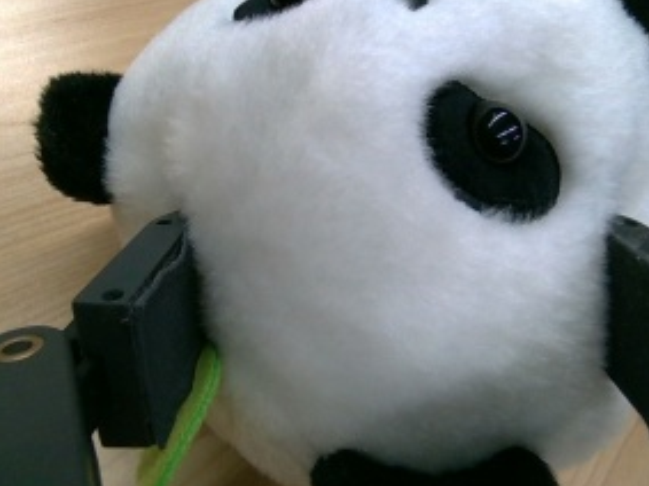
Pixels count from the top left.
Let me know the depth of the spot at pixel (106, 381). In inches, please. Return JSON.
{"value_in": 2.7}
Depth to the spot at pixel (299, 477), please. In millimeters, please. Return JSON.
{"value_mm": 88}
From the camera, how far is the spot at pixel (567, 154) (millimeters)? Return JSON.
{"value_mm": 75}
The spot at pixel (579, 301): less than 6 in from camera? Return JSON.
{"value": true}
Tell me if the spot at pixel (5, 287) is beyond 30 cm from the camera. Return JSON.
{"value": false}
